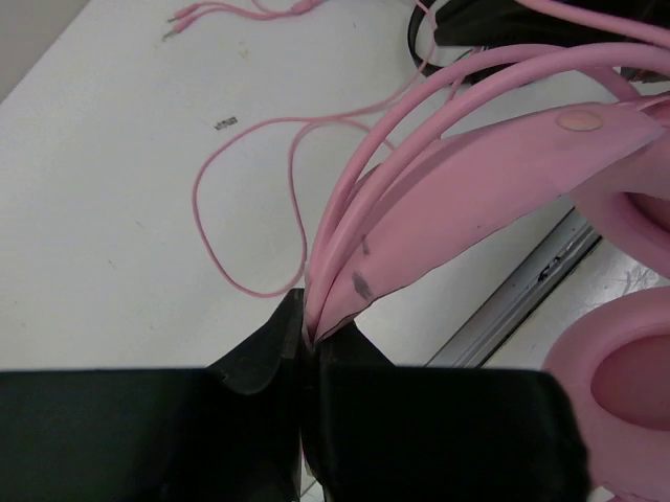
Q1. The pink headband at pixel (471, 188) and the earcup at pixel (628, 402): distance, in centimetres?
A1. 13.5cm

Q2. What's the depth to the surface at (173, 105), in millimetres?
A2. 553mm

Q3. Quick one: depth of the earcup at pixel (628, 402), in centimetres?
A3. 16.9cm

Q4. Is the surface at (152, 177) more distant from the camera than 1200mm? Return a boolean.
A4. False

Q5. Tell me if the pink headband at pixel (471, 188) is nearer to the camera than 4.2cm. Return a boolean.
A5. False

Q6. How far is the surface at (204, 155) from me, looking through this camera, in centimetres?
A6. 53.4cm

